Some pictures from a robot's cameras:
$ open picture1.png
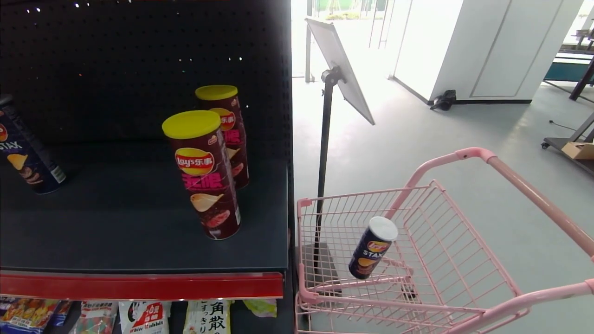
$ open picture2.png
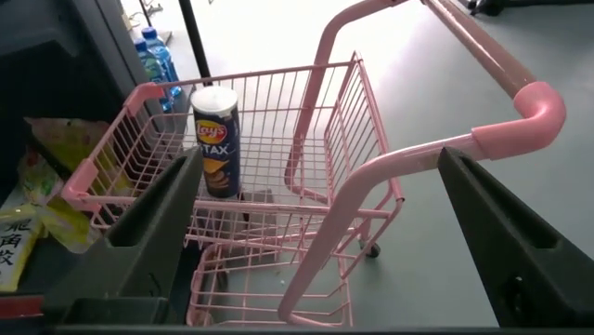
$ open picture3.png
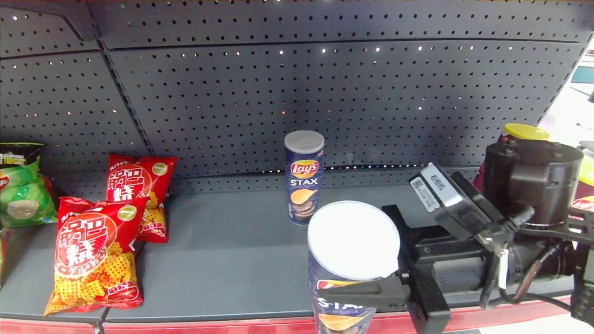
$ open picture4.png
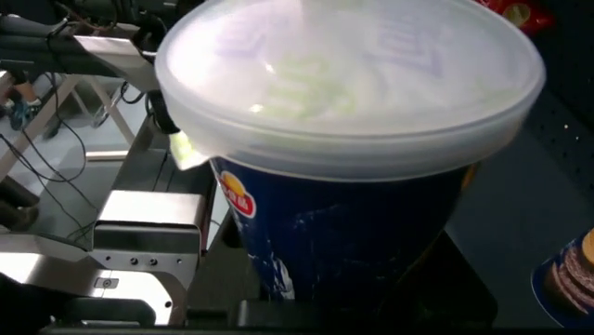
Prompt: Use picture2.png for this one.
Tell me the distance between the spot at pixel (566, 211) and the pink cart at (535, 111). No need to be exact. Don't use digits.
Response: One hundred forty-three centimetres

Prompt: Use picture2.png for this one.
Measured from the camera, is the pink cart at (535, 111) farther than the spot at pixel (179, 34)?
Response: No

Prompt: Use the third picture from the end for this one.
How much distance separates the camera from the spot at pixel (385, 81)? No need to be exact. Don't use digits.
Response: Two hundred centimetres

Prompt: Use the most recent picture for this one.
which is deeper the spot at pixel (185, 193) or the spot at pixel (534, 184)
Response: The spot at pixel (185, 193)

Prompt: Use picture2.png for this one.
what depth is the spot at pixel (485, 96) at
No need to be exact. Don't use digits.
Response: One hundred eighty-five centimetres

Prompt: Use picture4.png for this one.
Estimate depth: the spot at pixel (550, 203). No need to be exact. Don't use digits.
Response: Thirty-three centimetres

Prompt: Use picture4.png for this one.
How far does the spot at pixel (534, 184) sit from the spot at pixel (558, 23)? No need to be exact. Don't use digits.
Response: Twenty centimetres

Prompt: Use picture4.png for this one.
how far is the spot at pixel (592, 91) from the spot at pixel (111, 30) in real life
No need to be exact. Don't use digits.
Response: Fifty-seven centimetres

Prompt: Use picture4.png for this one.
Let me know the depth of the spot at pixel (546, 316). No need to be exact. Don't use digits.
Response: Twenty-six centimetres

